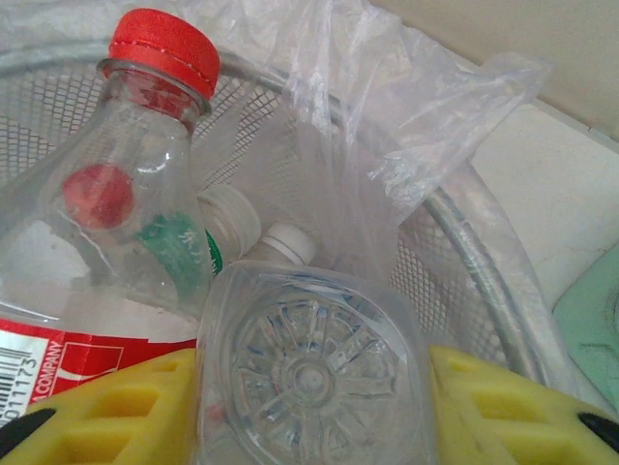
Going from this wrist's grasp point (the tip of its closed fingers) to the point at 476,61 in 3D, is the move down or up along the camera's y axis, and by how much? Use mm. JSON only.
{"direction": "up", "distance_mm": 252}

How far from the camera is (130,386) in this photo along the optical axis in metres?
0.072

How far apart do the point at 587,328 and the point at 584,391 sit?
75 millimetres

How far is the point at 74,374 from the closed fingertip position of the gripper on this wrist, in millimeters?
62

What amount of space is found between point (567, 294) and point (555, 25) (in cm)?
27.9

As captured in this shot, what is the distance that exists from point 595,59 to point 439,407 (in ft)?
1.560

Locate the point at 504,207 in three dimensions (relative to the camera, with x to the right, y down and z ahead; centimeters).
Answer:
(21.3, -2.7, 41.0)

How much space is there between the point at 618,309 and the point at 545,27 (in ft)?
0.979

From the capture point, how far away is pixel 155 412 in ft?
0.216

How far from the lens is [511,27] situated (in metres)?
0.424

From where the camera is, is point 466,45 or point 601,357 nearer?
point 601,357

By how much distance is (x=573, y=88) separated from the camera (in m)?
0.437

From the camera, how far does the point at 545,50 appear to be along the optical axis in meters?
0.422

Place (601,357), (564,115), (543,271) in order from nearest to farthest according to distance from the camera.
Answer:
(601,357)
(543,271)
(564,115)

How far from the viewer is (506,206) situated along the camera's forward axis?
1.346ft

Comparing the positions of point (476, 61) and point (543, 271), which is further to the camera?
point (476, 61)

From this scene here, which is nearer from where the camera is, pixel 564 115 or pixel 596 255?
pixel 596 255

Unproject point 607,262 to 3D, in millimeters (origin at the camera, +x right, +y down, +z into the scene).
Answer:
(294, 29, 368)

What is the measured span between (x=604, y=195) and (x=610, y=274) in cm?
12.1

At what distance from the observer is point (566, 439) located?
0.191 feet

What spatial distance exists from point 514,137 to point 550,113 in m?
0.064

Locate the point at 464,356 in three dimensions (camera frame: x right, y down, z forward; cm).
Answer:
(3.6, 2.8, 8.6)

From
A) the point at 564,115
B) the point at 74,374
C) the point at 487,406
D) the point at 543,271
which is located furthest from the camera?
the point at 564,115

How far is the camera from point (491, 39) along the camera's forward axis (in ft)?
1.474

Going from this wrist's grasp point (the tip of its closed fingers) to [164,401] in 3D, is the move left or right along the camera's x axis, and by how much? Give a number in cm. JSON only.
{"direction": "left", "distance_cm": 2.7}

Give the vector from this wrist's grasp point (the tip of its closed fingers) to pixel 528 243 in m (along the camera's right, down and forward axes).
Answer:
(0.232, -0.022, 0.305)

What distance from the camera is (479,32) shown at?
1.483 ft
